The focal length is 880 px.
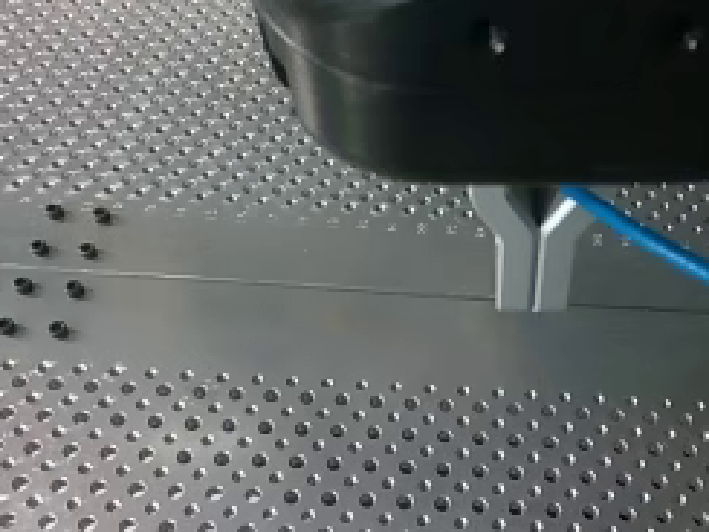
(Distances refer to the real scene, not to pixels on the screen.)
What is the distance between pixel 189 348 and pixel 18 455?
0.339 feet

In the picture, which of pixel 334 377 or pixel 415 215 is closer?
pixel 334 377

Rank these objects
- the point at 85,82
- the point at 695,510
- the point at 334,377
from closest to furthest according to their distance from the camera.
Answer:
the point at 695,510 < the point at 334,377 < the point at 85,82

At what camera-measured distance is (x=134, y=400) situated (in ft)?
1.682

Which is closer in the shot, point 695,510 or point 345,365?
point 695,510

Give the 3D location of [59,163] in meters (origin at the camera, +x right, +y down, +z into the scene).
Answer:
(-0.199, -0.070, 0.630)

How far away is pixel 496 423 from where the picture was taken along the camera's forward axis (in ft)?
1.639

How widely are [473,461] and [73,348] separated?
9.44 inches

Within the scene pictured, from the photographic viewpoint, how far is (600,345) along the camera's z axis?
52.8 centimetres

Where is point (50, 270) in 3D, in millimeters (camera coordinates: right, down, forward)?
(-185, 3, 572)

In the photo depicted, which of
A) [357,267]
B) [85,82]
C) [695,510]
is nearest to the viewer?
[695,510]

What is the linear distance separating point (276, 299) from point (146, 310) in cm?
7.7

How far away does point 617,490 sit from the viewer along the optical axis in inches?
18.47

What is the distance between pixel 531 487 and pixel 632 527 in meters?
0.057

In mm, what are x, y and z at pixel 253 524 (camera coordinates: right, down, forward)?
(-52, 134, 466)

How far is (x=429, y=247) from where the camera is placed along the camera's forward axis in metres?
0.578

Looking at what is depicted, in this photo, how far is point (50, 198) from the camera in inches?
24.00

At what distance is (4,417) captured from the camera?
1.684 ft

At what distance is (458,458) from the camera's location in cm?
48.8

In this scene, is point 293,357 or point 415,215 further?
point 415,215

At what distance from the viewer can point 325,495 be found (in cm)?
47.8

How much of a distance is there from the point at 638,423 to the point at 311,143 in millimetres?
303

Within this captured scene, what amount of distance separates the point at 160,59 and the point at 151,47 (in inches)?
0.62
